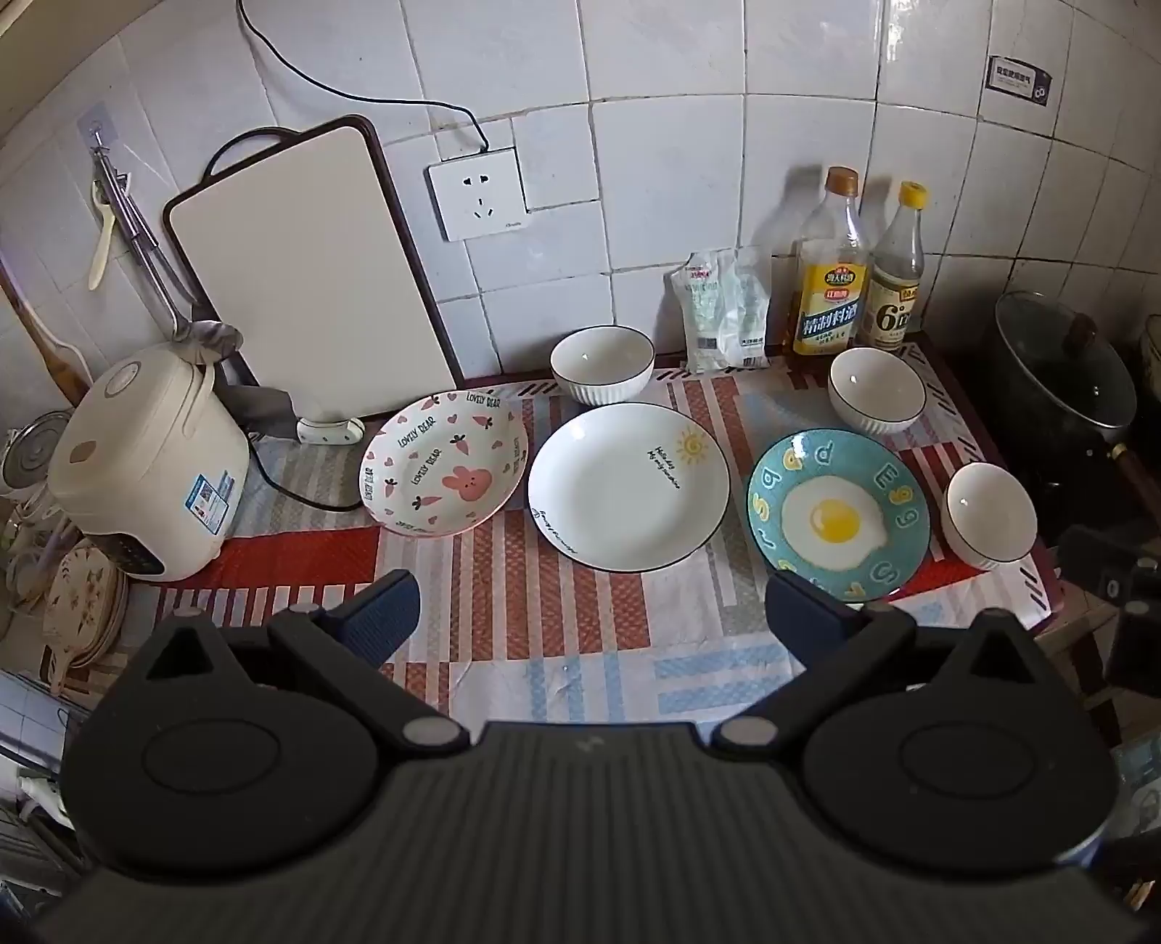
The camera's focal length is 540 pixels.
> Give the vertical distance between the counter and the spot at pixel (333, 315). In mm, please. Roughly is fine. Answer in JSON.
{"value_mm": 164}
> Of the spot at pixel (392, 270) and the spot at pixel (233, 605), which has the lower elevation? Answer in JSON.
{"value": "spot at pixel (233, 605)"}
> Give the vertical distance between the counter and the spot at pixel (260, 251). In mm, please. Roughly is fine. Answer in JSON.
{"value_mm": 266}
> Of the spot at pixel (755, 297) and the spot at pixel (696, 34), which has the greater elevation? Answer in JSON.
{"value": "spot at pixel (696, 34)"}
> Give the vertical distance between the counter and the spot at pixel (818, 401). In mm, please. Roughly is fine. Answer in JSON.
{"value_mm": 0}
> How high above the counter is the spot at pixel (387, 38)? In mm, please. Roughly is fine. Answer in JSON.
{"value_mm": 440}
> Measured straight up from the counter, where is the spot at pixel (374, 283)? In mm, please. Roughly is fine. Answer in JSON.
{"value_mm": 191}
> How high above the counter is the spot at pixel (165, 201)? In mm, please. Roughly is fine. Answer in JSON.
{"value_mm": 366}
